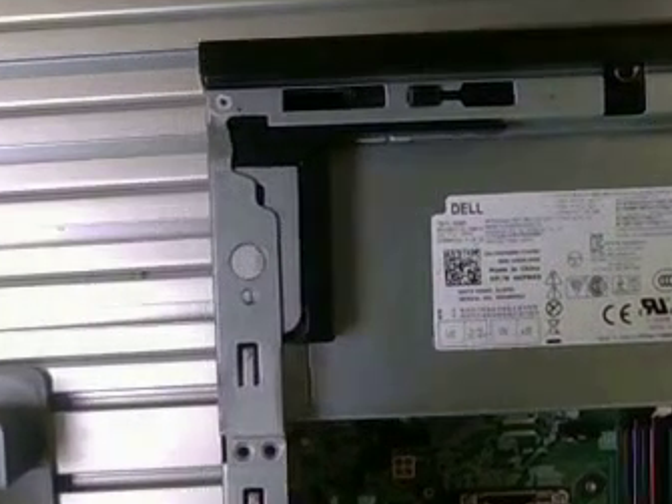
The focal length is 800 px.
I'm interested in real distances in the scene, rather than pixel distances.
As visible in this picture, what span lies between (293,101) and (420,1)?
0.635ft

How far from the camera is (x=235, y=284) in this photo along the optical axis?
0.204 m

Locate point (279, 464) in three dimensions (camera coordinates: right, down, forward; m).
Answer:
(-0.015, 0.055, 0.203)

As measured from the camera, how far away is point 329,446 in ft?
1.187

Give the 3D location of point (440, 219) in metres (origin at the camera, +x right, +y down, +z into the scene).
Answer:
(0.028, -0.008, 0.227)

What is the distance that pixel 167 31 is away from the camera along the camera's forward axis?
37.3cm

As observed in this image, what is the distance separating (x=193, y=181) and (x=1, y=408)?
5.53 inches

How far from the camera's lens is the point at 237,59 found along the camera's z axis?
0.691 ft

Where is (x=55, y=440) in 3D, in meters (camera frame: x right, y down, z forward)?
(-0.134, 0.089, 0.358)

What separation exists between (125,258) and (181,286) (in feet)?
0.097

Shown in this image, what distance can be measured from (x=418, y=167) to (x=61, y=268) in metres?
0.205

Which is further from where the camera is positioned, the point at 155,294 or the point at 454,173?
the point at 155,294

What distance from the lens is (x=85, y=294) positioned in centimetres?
36.4

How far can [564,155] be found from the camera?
0.763 feet

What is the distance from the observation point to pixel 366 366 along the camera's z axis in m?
0.222

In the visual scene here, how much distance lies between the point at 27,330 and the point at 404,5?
0.231 m

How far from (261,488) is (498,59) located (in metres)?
0.128

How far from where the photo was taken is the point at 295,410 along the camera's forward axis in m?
0.217

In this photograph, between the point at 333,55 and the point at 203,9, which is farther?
the point at 203,9

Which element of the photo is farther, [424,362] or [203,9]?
[203,9]

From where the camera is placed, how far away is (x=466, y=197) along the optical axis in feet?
0.750
